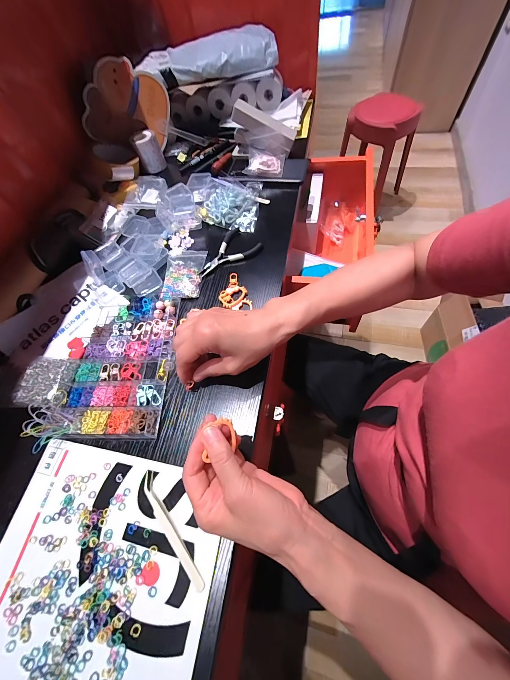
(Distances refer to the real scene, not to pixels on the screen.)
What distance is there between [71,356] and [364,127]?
1.348 m

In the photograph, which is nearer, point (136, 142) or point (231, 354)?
point (231, 354)

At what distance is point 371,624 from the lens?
202mm

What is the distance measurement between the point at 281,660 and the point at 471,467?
2.298 ft

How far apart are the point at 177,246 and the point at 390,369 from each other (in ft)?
1.576

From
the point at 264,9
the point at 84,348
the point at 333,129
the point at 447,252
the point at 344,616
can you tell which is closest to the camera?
the point at 344,616

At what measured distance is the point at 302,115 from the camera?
22.71 inches

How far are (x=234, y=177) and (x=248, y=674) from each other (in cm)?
99.6

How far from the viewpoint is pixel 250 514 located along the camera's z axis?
208mm

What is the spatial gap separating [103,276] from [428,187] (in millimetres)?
1664

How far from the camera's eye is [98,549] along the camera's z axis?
27.4 cm

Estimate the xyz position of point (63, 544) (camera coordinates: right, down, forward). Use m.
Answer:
(-0.206, 0.221, 0.281)

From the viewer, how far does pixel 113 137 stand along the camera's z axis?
0.560m

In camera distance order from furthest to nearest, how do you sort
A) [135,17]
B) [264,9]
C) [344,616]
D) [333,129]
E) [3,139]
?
[333,129]
[264,9]
[135,17]
[3,139]
[344,616]

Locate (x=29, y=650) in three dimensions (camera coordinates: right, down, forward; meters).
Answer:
(-0.211, 0.291, 0.244)

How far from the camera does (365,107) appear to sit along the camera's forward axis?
1058 mm

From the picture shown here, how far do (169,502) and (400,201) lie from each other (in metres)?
1.677

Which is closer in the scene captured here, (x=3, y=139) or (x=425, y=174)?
(x=3, y=139)

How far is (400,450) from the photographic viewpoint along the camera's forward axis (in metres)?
0.328

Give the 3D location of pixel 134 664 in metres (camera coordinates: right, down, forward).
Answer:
(-0.107, 0.289, 0.232)

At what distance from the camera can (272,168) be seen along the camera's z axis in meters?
0.506

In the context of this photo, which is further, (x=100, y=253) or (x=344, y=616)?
(x=100, y=253)

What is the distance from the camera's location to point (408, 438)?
1.057ft
